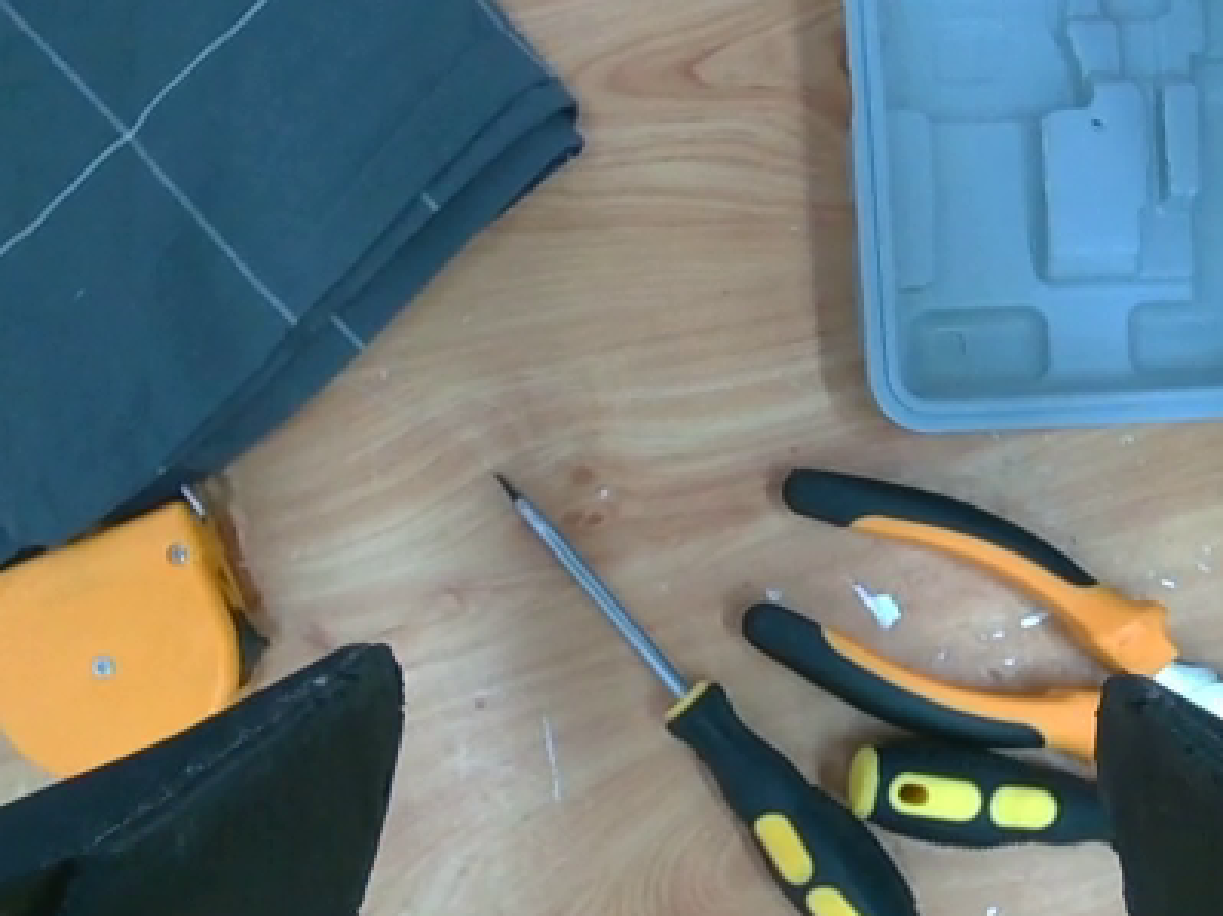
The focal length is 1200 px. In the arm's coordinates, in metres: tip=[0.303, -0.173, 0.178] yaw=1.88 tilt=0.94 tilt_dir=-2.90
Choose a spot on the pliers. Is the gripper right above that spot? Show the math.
Pliers: pixel (1129, 635)
Going straight down, the gripper lands at: (696, 647)
Gap right in the image ≈ 0.108 m
Gap up in the image ≈ 0.005 m
Image right, in the arm's axes = (cos(yaw), sin(yaw)) = (cos(1.88), sin(1.88)) = (-0.304, 0.953)
Image up, in the arm's axes = (-sin(yaw), cos(yaw)) = (-0.953, -0.304)
Move = gap right × image right + gap up × image up = 0.108 × (-0.304, 0.953) + 0.005 × (-0.953, -0.304) = (-0.038, 0.101) m
Goal = tip + move = (0.303, -0.173) + (-0.038, 0.101) = (0.265, -0.072) m
Length of the move = √((-0.038)² + 0.101²) = 0.108 m
Lined up (within 0.02 m)? 0.108 ≥ 0.02, so no
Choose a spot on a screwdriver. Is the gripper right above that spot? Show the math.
Screwdriver: pixel (841, 880)
Going straight down, the gripper lands at: (696, 647)
Gap right in the image ≈ 0.035 m
Gap up in the image ≈ -0.055 m
Image right, in the arm's axes = (cos(yaw), sin(yaw)) = (cos(1.88), sin(1.88)) = (-0.304, 0.953)
Image up, in the arm's axes = (-sin(yaw), cos(yaw)) = (-0.953, -0.304)
Move = gap right × image right + gap up × image up = 0.035 × (-0.304, 0.953) + (-0.055) × (-0.953, -0.304) = (0.042, 0.050) m
Goal = tip + move = (0.303, -0.173) + (0.042, 0.050) = (0.345, -0.123) m
Length of the move = √(0.042² + 0.050²) = 0.065 m
Lined up (within 0.02 m)? 0.065 ≥ 0.02, so no
